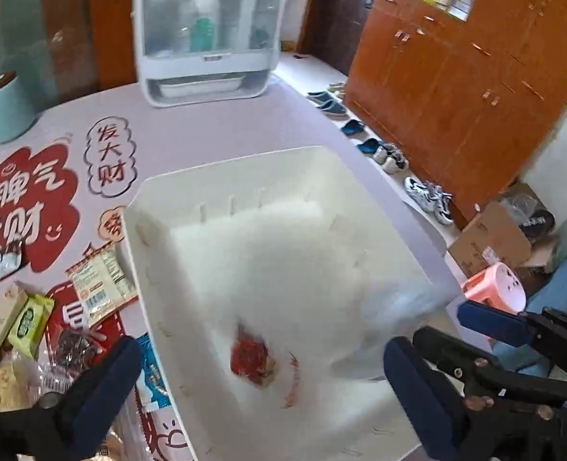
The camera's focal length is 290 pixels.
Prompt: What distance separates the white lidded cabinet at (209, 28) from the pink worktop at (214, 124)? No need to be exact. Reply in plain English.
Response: A straight line from the white lidded cabinet at (209, 28) to the pink worktop at (214, 124) would be 7 inches long.

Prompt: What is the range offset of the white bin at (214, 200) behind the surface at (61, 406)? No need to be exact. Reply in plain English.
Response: Taking the surface at (61, 406) as the reference, the white bin at (214, 200) is farther away by 11 inches.

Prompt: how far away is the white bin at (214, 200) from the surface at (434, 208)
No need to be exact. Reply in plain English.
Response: The direct distance between the surface at (434, 208) and the white bin at (214, 200) works out to 62 inches.

